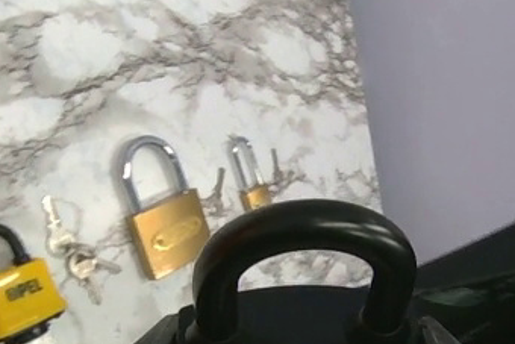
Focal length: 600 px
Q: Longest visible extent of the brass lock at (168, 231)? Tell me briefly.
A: I'd say 0.099m.
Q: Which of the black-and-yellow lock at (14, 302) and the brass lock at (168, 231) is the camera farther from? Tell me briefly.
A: The brass lock is deeper.
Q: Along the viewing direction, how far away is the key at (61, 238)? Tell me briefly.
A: It's 0.387m away.
